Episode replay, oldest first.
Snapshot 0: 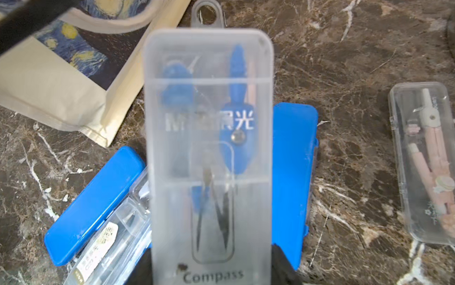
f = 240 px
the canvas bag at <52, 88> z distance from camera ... 23.3 centimeters
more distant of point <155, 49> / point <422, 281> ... point <422, 281>
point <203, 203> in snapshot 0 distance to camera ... 7.7 centimeters
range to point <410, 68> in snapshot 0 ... 26.5 centimeters
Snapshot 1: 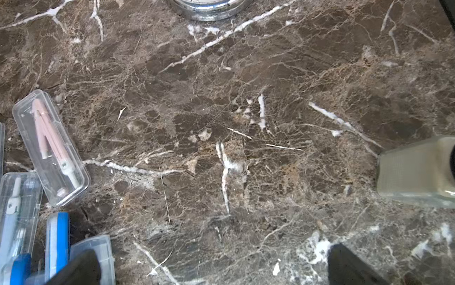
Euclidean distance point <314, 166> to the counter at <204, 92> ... 14.5 centimeters
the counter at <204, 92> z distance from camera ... 28.0 centimeters
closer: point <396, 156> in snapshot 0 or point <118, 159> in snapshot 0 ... point <396, 156> in snapshot 0
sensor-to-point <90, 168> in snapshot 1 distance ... 26.9 centimeters
